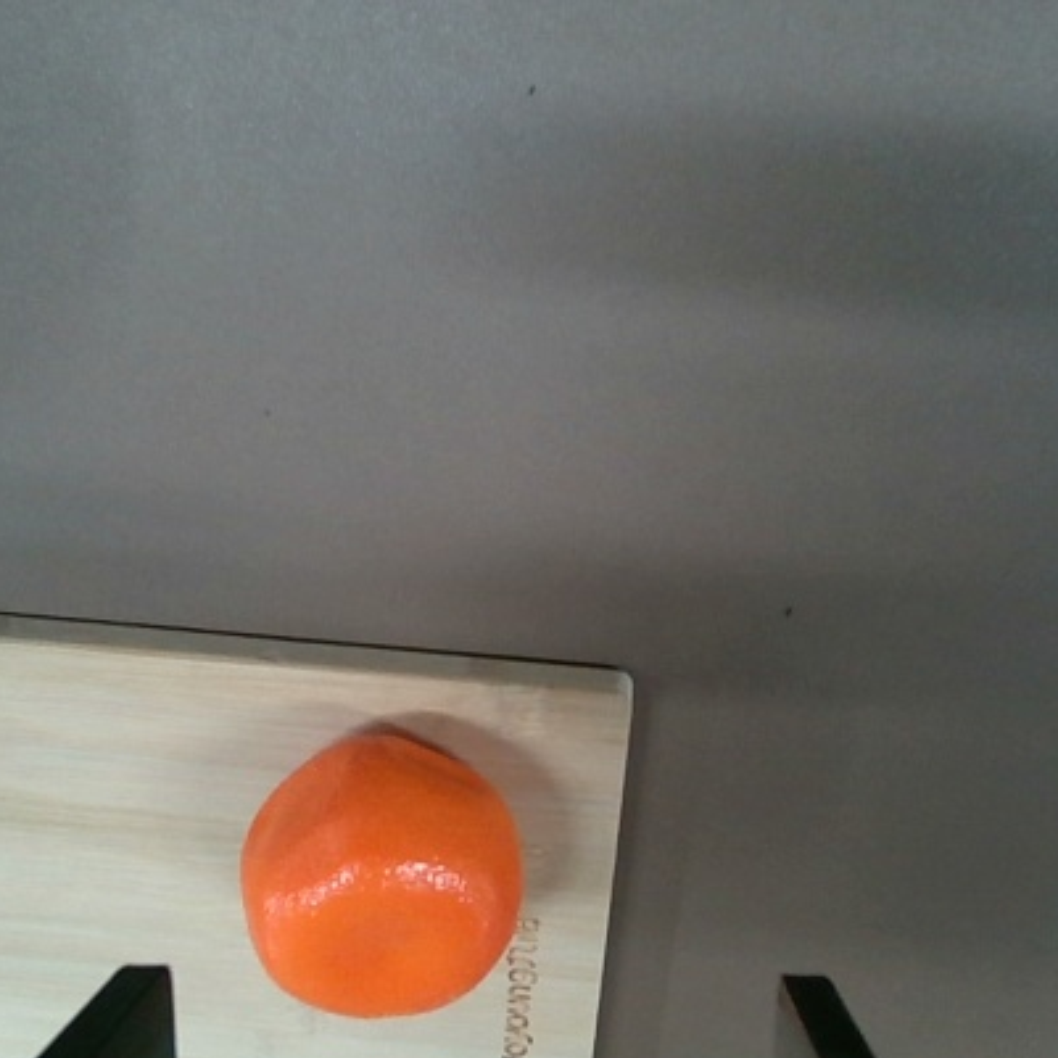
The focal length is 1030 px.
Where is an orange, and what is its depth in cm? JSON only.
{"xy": [383, 856], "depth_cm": 25.0}
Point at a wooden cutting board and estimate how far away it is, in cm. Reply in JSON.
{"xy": [32, 792], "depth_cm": 31.4}
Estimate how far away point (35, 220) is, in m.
0.25
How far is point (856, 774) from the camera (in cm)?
30.9
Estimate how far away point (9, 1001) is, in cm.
35.8
